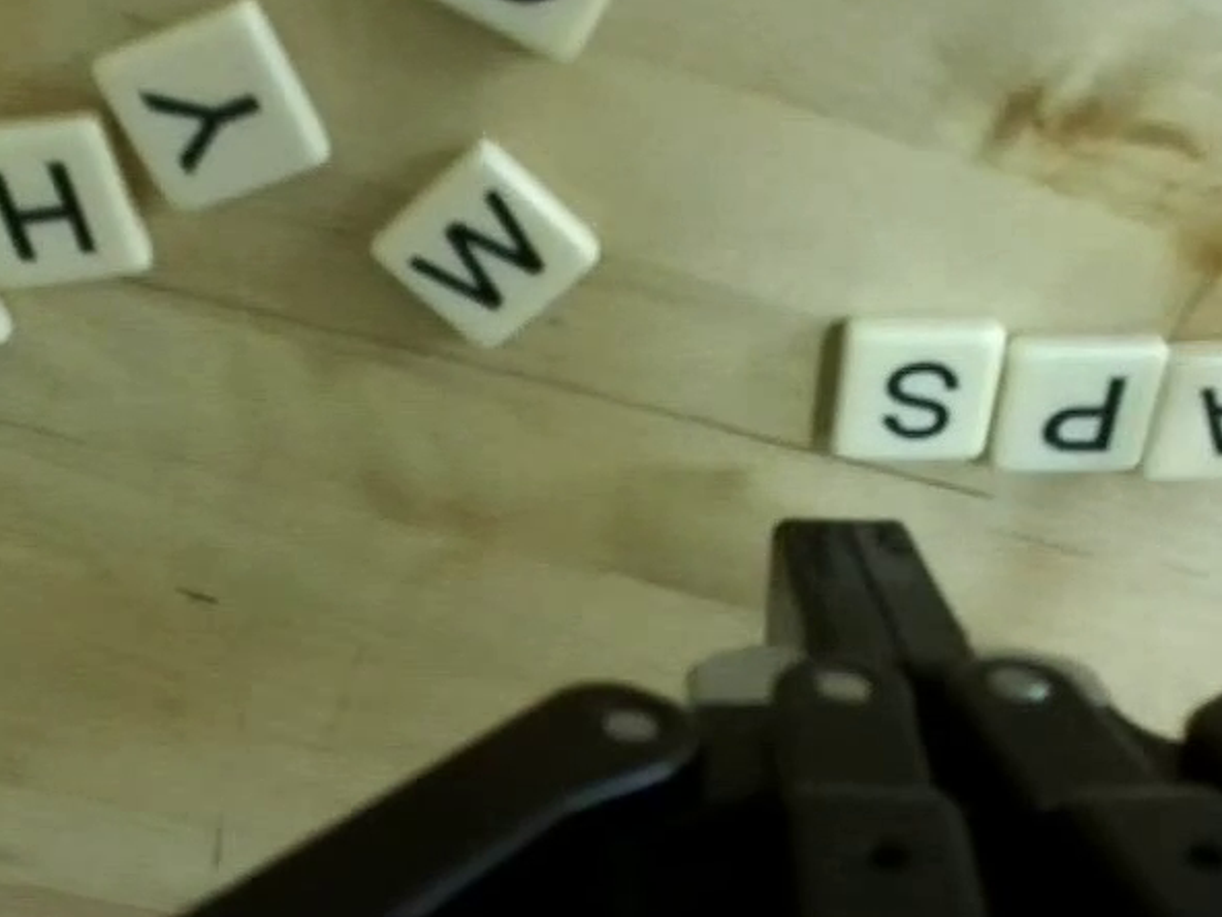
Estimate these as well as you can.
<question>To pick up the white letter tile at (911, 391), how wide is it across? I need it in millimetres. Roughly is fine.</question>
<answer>19 mm.</answer>
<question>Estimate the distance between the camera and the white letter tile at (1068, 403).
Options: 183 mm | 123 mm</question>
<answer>183 mm</answer>
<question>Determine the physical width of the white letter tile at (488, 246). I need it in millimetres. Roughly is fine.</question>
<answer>19 mm.</answer>
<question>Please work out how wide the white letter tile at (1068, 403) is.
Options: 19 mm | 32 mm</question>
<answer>19 mm</answer>
